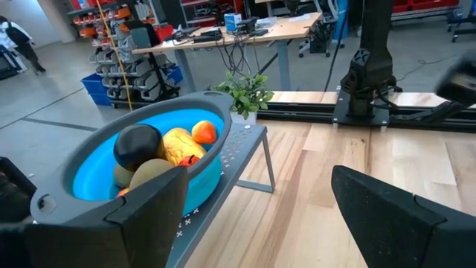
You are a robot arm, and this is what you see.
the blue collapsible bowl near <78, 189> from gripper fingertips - 23.7 centimetres
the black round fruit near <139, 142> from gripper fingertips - 19.5 centimetres
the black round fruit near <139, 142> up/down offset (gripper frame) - 4.1 centimetres down
